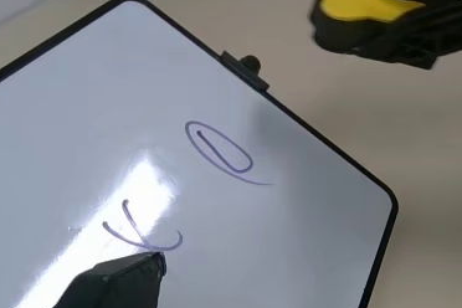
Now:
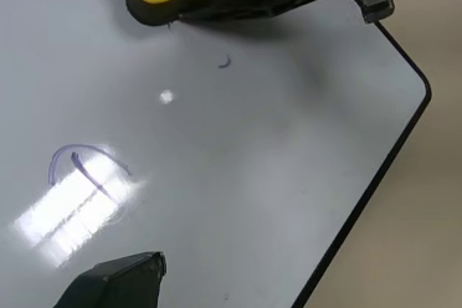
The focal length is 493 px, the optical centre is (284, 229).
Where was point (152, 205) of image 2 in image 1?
out of view
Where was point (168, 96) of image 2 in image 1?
hidden
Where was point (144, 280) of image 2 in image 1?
on the gripper
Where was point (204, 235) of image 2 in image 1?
out of view
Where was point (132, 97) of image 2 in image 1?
out of view
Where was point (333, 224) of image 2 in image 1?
out of view
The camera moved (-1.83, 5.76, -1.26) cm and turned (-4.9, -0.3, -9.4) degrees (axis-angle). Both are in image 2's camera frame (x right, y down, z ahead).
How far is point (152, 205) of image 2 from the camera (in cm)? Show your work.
Match in image 1: out of view, so can't triangulate
Depth ≈ 18.3 cm
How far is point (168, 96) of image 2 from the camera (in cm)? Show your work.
Match in image 1: hidden, so can't triangulate
Depth ≈ 20.2 cm
